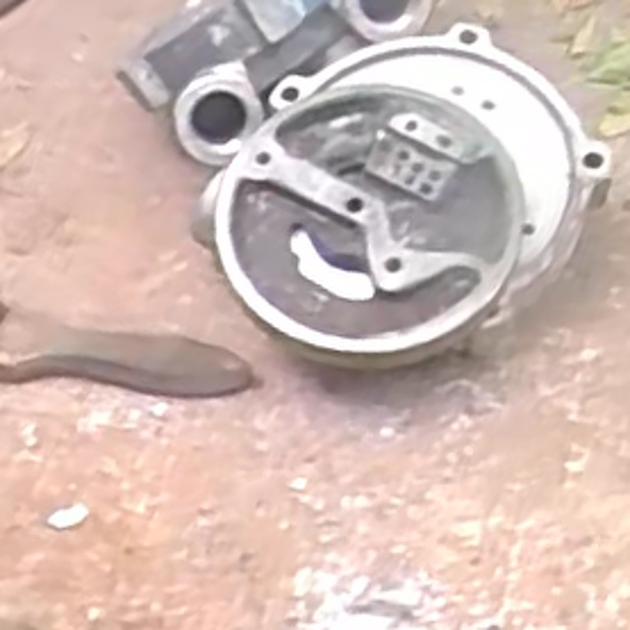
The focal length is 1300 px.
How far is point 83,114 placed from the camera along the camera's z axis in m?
0.859

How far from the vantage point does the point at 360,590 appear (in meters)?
0.587

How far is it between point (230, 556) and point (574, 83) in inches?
14.76

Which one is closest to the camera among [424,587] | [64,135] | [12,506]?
[424,587]

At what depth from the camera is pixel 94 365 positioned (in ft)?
2.274

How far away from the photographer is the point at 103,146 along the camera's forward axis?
2.733 feet

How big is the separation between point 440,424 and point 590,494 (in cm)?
8.3

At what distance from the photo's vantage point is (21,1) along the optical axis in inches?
37.30

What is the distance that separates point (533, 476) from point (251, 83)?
274 millimetres

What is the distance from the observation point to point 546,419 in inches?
25.25

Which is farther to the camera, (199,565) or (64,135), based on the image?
(64,135)

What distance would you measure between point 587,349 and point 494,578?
0.141 metres

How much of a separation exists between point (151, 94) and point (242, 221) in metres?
0.141

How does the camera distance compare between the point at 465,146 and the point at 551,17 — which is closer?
the point at 465,146

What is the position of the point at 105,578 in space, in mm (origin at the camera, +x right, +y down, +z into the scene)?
(-98, 123, 616)

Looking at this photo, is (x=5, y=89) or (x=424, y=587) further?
(x=5, y=89)

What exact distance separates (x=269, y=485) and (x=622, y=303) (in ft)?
0.691

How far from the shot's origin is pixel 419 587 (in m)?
0.586

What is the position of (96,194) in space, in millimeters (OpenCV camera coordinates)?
(-133, -74, 804)

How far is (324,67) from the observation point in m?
0.707

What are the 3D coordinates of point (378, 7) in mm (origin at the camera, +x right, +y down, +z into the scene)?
(35, -166, 705)

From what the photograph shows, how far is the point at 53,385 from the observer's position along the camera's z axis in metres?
0.696

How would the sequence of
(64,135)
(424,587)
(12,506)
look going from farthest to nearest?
(64,135), (12,506), (424,587)
